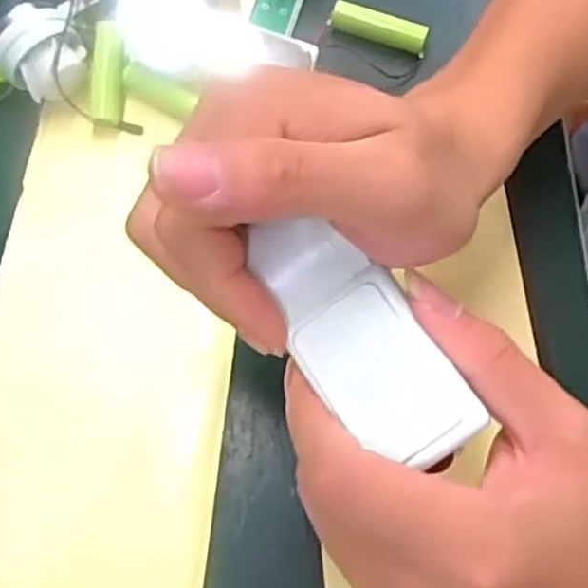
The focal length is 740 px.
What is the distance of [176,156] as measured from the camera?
0.179 metres

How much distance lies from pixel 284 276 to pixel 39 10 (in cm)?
20.5

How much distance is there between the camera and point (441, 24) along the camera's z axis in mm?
368

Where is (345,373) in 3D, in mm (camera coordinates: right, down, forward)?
(16, 23, 221)

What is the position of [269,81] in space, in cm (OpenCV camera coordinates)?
(-0.7, -6.0, 20.3)

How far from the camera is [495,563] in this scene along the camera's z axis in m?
0.192

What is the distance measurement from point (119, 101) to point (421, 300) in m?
0.213

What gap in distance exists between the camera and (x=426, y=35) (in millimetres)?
362

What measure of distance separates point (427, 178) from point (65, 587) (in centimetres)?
21.8

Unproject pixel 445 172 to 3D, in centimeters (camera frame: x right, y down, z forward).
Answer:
(4.3, -3.5, 20.6)

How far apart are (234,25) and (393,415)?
21.0 centimetres

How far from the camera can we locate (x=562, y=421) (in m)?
0.217

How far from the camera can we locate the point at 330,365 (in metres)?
0.223

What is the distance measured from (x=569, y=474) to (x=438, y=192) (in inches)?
3.48

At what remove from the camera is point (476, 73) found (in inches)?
9.78

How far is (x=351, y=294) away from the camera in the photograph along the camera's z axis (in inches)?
8.80

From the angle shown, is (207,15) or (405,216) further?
(207,15)

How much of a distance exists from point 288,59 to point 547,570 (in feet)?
0.802

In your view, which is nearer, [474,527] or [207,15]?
[474,527]

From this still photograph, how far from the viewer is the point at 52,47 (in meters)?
0.337
